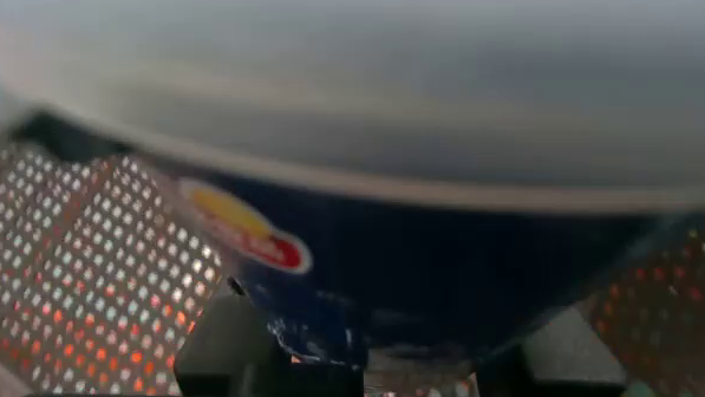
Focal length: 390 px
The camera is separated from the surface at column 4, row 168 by 30.5 centimetres.
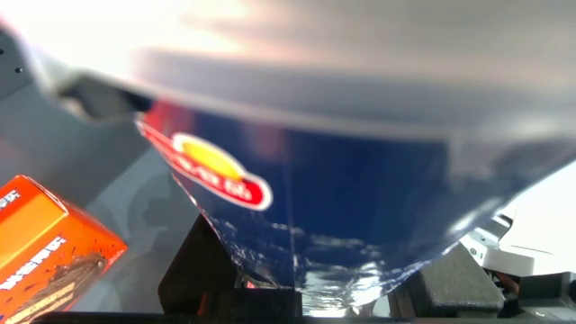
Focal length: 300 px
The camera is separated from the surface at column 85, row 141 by 28.9 centimetres.
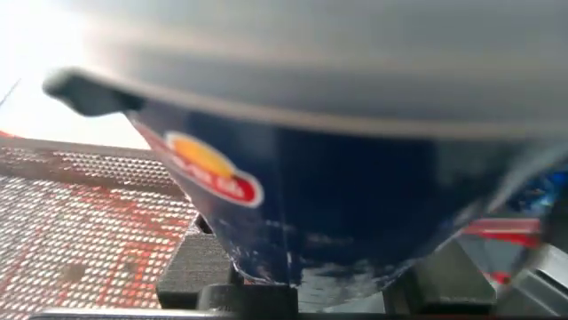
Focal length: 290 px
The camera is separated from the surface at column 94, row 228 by 45.5 centimetres.
